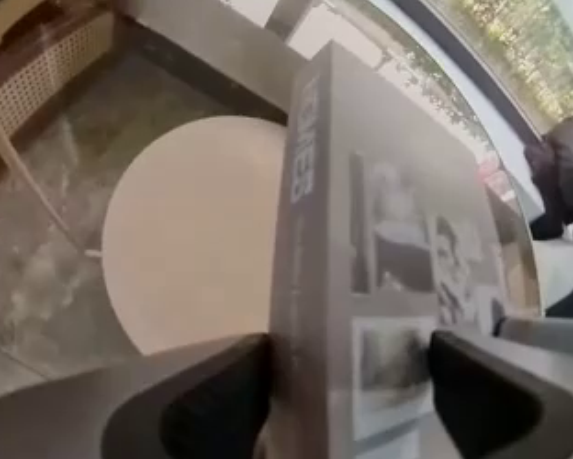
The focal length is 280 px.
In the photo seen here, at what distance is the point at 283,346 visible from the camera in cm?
9.3

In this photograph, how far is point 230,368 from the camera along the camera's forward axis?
7.3 cm

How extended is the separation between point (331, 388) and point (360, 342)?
0.017 meters

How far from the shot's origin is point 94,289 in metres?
0.400

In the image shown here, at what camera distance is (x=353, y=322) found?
8.5cm

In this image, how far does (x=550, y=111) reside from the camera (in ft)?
2.070

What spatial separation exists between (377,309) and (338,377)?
27mm

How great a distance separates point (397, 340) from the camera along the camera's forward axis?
0.297 feet

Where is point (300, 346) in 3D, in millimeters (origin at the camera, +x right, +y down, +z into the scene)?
(4, 37, 87)

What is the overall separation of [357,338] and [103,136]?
2.077ft

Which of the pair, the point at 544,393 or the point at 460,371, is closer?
the point at 544,393

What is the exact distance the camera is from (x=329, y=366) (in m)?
0.077

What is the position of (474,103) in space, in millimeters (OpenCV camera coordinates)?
(498, -338, 587)

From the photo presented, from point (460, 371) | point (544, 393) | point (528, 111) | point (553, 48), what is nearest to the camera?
point (544, 393)

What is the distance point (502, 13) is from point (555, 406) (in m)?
0.950

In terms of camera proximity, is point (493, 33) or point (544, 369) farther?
point (493, 33)

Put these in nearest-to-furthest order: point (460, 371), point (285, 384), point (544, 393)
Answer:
point (544, 393), point (460, 371), point (285, 384)

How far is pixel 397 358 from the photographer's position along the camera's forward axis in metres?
0.088

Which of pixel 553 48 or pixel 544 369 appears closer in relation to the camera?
pixel 544 369

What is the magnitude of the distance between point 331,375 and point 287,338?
0.021 meters

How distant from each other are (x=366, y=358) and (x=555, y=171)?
90.2cm

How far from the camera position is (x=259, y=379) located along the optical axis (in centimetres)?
8.7

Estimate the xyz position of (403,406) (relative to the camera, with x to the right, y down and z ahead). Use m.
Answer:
(0.037, 0.062, 0.083)
